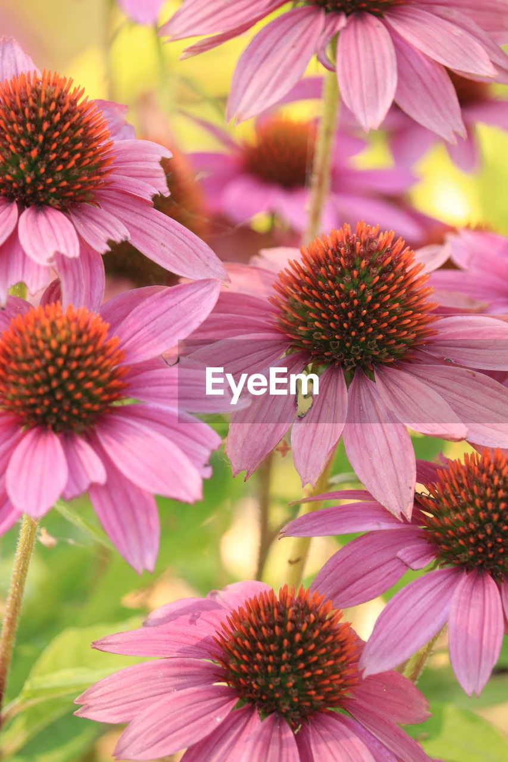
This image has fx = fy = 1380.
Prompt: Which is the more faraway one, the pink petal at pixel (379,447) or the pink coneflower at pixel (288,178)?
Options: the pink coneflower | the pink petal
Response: the pink coneflower

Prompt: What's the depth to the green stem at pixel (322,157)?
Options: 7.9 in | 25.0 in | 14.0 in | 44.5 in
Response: 14.0 in

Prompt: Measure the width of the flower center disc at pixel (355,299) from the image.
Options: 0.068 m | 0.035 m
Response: 0.035 m

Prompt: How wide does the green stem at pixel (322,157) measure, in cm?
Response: 0.4 cm

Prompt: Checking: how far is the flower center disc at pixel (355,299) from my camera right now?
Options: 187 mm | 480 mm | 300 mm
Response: 300 mm

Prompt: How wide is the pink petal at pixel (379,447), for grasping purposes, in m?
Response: 0.013 m

